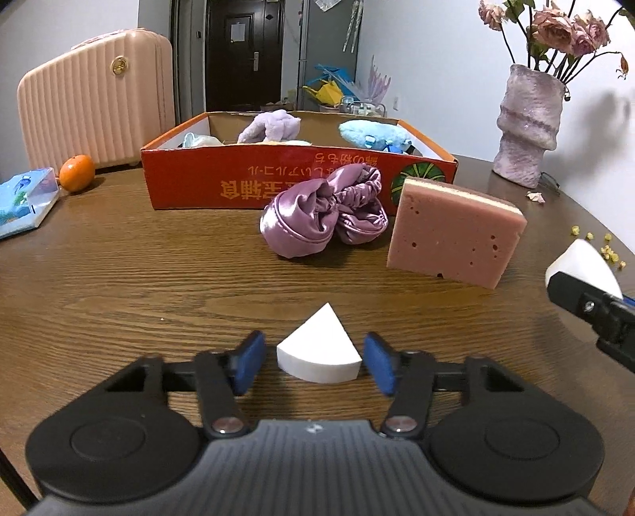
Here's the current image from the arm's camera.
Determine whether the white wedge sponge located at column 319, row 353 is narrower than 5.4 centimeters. yep
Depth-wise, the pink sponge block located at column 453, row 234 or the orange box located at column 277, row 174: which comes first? The pink sponge block sits closer.
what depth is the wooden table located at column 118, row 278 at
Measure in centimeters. The camera is 20.6 centimeters from the wooden table located at column 118, row 278.
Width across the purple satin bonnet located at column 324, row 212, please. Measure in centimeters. Approximately 4.8 centimeters.
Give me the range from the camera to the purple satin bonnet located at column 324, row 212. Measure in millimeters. It's roughly 226 millimeters from the lens.
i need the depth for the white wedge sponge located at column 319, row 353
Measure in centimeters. I'd say 14.5 centimeters.
